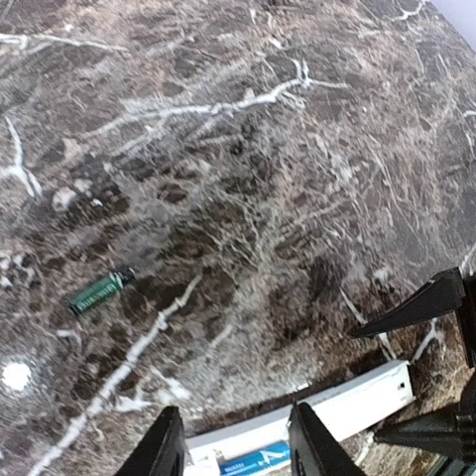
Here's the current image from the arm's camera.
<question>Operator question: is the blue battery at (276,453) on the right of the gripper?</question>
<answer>yes</answer>
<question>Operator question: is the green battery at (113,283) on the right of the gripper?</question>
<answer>no</answer>
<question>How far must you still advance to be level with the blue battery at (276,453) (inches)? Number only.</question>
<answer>1.5</answer>
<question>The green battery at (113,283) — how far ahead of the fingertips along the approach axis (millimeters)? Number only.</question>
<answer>94</answer>
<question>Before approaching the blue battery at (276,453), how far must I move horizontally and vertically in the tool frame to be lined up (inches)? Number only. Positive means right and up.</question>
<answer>[0.9, -3.5]</answer>
